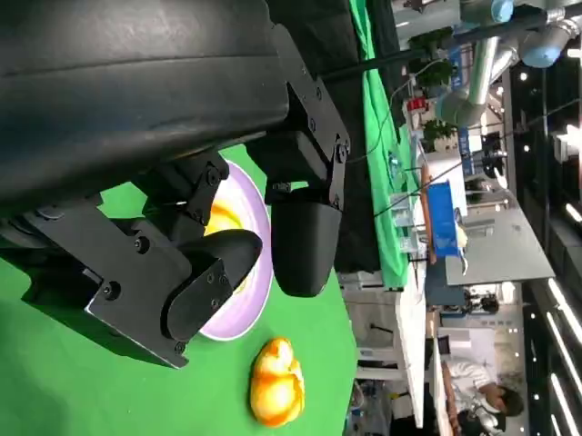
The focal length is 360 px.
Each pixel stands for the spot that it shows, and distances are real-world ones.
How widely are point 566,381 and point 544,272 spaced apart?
365.6 centimetres

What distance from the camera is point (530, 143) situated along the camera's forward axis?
14.722 ft

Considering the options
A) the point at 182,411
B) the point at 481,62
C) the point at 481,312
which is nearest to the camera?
the point at 182,411

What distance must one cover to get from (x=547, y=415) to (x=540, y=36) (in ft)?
14.108

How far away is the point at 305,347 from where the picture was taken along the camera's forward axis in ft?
1.921

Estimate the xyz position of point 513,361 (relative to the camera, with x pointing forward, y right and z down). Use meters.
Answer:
(3.649, 2.239, 1.478)

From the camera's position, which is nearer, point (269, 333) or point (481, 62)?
point (269, 333)

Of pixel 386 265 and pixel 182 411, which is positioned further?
pixel 386 265

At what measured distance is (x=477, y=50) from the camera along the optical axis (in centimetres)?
121.6

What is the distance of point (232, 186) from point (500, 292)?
159.08 inches

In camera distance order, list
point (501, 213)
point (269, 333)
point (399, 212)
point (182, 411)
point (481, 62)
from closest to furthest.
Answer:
point (182, 411), point (269, 333), point (399, 212), point (481, 62), point (501, 213)

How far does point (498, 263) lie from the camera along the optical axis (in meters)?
1.307

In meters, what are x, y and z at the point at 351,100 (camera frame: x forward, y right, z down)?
(0.867, 0.135, -0.290)

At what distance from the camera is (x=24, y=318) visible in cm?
22.0

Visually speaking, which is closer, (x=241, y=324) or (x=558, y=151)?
(x=241, y=324)

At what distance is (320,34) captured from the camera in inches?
32.43

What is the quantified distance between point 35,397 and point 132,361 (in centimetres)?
7.3

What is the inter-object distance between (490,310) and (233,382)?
408.4cm

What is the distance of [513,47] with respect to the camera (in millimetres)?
1409

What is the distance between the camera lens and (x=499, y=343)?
3726 millimetres

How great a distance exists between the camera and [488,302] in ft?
12.341

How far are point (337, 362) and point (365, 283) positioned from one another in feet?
1.408

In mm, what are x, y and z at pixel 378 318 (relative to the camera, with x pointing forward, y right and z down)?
(2053, 475, 571)
